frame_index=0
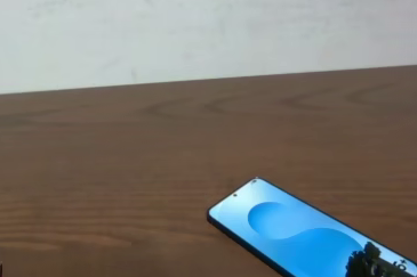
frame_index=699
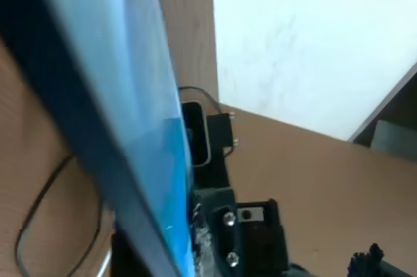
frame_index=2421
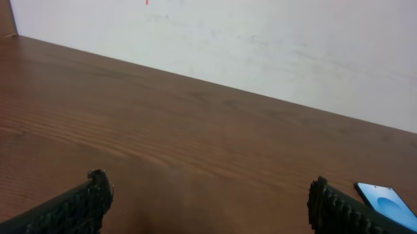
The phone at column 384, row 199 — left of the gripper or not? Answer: no
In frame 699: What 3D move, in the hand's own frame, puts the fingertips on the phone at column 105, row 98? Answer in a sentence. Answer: You'd move 0.9 centimeters to the left, 5.3 centimeters up and 1.6 centimeters back.
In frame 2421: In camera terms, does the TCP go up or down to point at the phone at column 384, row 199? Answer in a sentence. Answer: Camera frame says down.
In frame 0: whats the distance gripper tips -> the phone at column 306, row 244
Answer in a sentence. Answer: I estimate 23.6 centimeters.
